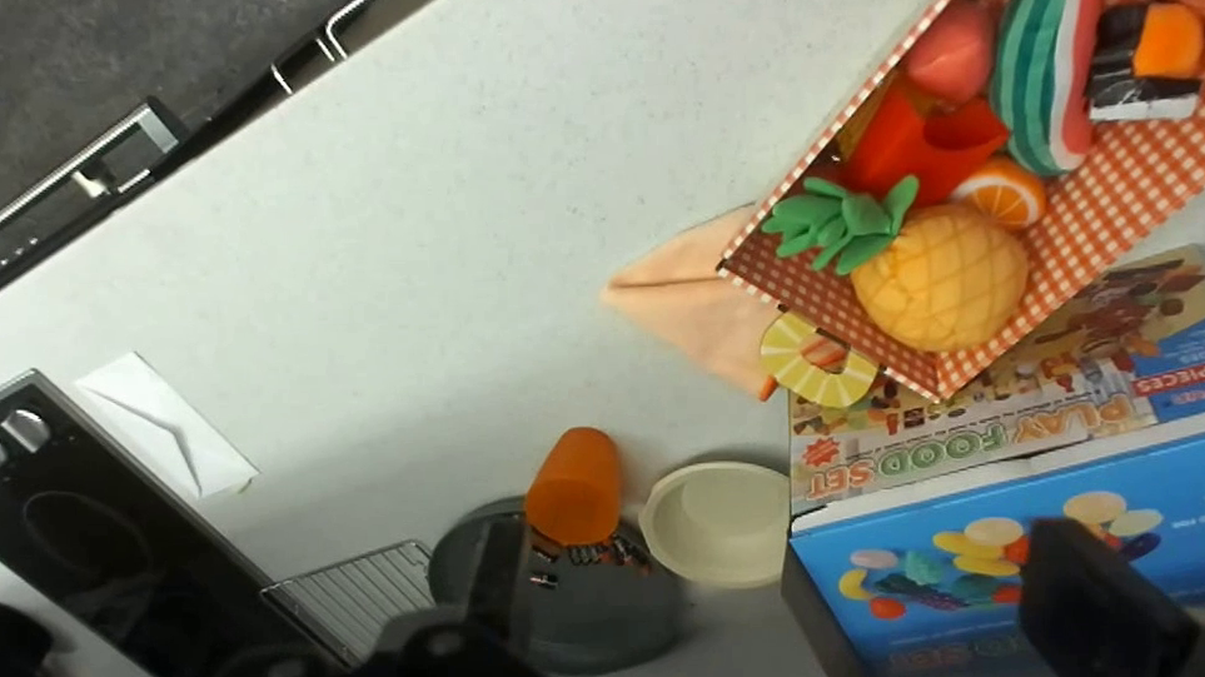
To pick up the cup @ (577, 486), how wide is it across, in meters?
The span of the cup @ (577, 486) from edge to edge is 0.075 m.
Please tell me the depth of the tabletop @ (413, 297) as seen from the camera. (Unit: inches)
The camera is separated from the tabletop @ (413, 297) by 29.3 in.
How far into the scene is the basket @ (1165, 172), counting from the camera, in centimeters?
Looking through the camera, the basket @ (1165, 172) is about 50.8 cm away.
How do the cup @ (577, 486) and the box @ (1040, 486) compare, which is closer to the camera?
Comparing how far the cup @ (577, 486) and the box @ (1040, 486) are from the camera, the nearer is the box.
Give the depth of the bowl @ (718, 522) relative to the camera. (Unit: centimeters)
The bowl @ (718, 522) appears at a camera distance of 83.9 cm.
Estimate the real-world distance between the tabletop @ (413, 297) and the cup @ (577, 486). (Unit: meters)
Taking depth into account, the tabletop @ (413, 297) and the cup @ (577, 486) are 0.203 m apart.
